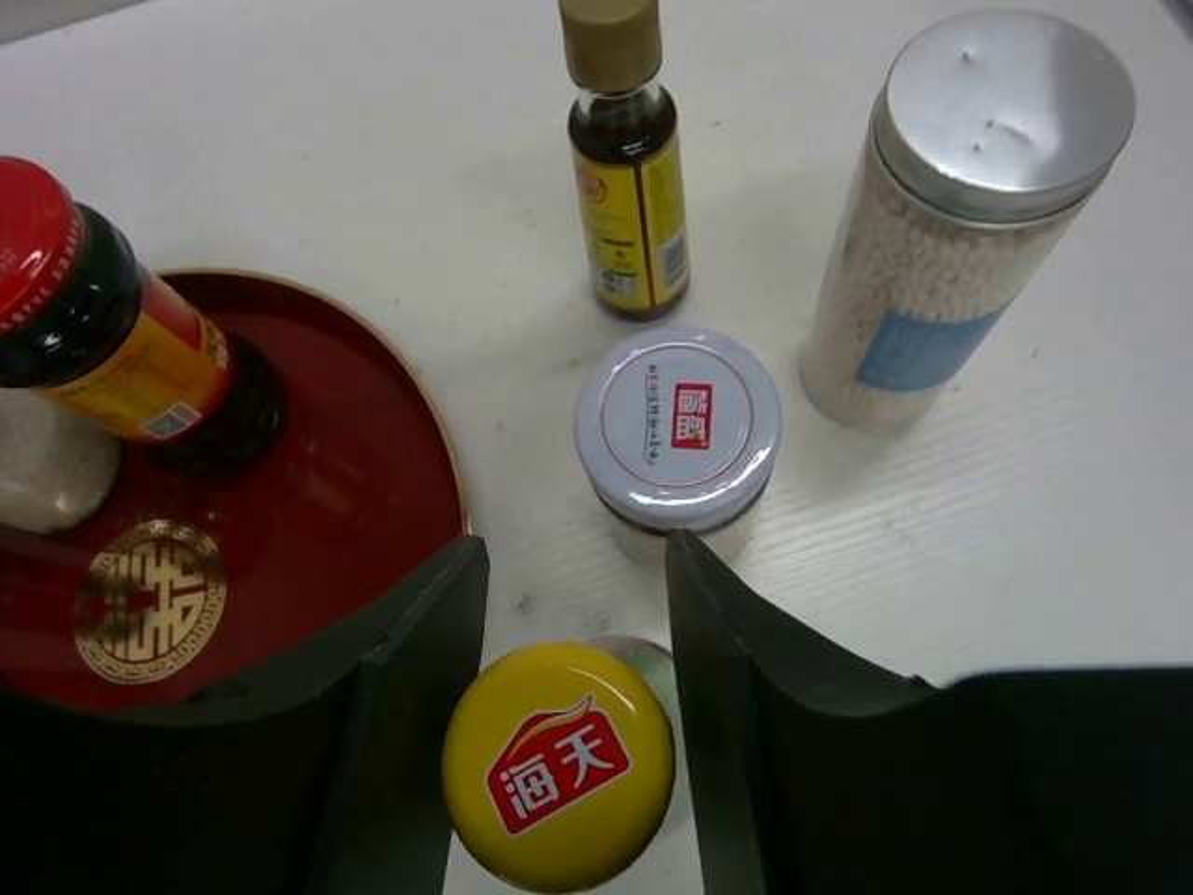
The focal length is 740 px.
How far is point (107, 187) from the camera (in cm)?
40.1
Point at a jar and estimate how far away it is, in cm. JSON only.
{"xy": [1003, 110], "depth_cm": 17.0}
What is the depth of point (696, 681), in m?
0.104
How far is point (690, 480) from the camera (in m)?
0.209
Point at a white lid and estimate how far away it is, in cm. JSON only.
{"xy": [677, 409], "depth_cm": 21.6}
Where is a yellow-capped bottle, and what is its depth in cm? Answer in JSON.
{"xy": [623, 122], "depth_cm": 23.1}
